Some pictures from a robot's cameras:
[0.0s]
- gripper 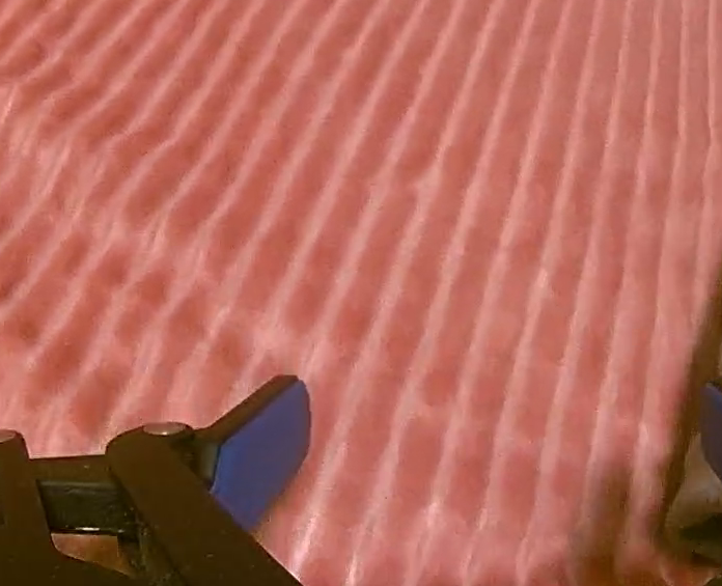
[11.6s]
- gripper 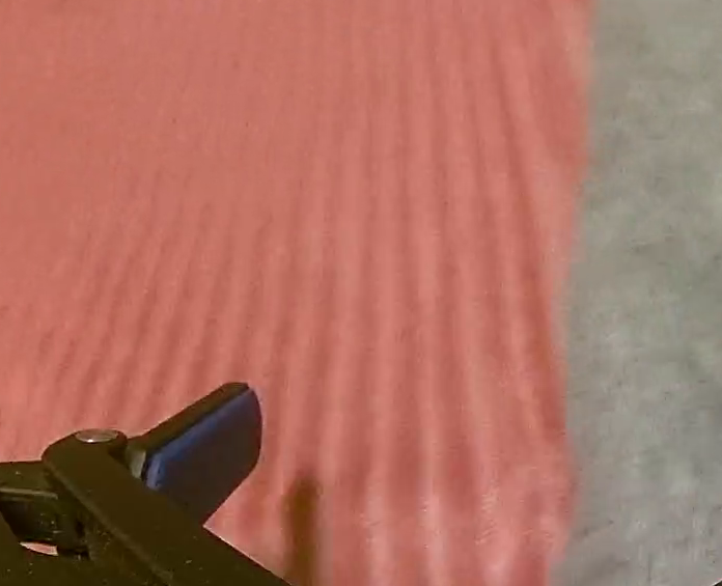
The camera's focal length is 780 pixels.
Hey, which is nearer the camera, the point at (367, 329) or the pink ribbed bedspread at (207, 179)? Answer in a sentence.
The point at (367, 329) is closer.

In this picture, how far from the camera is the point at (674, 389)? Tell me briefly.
12.7 centimetres.

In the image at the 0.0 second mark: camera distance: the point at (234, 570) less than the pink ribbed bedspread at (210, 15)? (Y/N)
Y

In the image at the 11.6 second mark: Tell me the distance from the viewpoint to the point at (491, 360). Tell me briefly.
19.4 centimetres.

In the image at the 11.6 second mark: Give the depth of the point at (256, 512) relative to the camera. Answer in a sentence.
That's 18.1 centimetres.

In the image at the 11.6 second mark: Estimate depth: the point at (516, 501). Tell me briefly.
Estimated at 16.7 centimetres.

